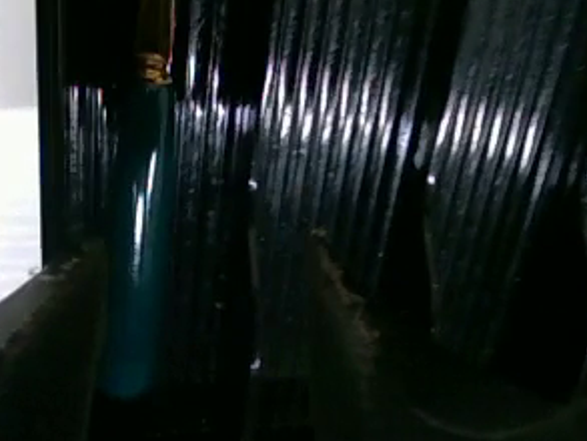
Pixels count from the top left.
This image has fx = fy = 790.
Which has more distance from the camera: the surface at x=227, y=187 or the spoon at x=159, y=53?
The surface at x=227, y=187
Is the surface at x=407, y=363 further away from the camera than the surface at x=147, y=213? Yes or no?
No
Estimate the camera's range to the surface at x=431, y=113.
Approx. 189 mm
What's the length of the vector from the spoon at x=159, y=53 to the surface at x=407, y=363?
Approx. 94 mm
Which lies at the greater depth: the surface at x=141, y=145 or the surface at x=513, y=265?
The surface at x=513, y=265
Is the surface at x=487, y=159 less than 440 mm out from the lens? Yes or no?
Yes
